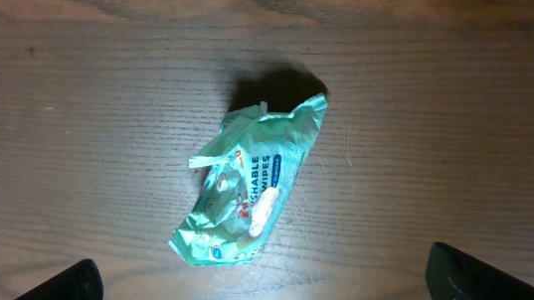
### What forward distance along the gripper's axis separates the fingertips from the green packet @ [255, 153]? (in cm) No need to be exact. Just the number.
7

